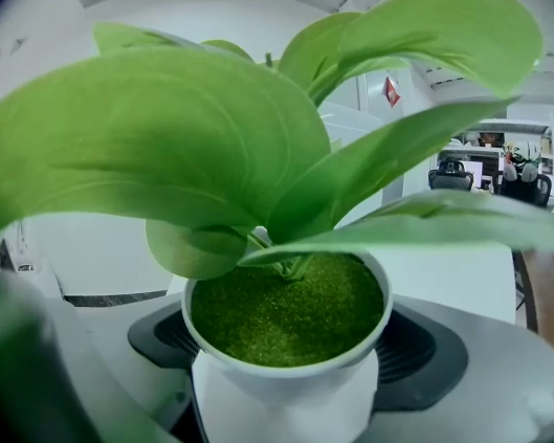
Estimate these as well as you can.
Weighing the point at (x=421, y=179) against the point at (x=352, y=133) for camera distance, the nearer is the point at (x=352, y=133).
Measured from the camera, the point at (x=347, y=95) sits behind the point at (x=351, y=131) by 36.3 cm.
The camera sees the point at (x=377, y=108) at a depth of 58.9 cm.
The point at (x=380, y=98) and the point at (x=377, y=108) sit about 7.8 cm from each other.
From where the picture was taken, the point at (x=380, y=98) is about 58.7 cm away.
distance from the point at (x=352, y=133) to the point at (x=421, y=179) is roughly 250.9 cm
Looking through the camera, the point at (x=419, y=97) is about 150.3 cm away.
The distance of the point at (x=347, y=95) from the point at (x=419, y=97) is about 239.1 cm.
